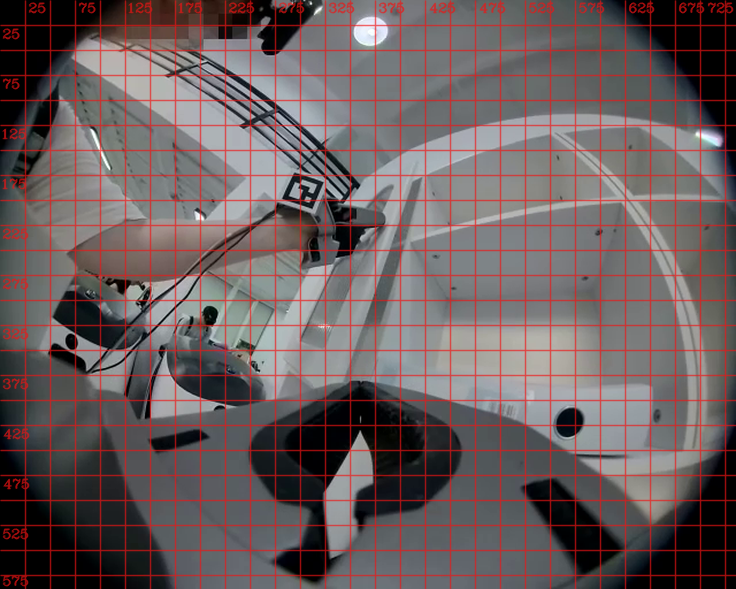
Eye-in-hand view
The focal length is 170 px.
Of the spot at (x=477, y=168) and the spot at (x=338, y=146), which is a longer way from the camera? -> The spot at (x=338, y=146) is the more distant one.
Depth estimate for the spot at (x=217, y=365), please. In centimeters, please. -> Roughly 58.8 cm.
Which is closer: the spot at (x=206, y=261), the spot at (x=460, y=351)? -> Going with the spot at (x=206, y=261).
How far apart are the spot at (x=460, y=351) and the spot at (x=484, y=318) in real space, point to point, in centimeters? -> Straight line: 10.4 cm.
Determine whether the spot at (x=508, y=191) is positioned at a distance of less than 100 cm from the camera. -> Yes
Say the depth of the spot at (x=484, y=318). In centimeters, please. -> Depth: 38.8 cm.
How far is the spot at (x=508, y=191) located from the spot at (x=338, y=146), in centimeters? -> About 370.3 cm.
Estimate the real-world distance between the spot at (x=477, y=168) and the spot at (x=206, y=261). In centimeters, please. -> roughly 68.2 cm
